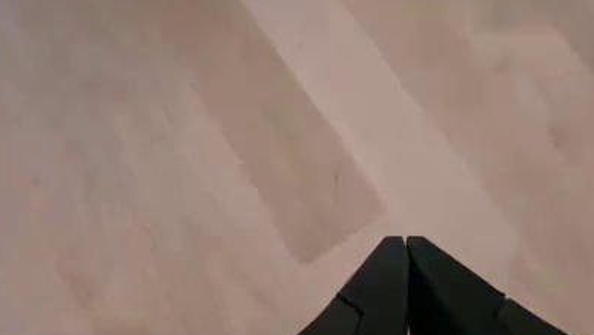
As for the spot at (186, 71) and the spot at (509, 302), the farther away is the spot at (186, 71).
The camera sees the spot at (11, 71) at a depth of 27 cm.
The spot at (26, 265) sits 24 cm from the camera.
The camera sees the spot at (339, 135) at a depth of 25 cm.
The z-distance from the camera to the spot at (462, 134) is 24 cm.
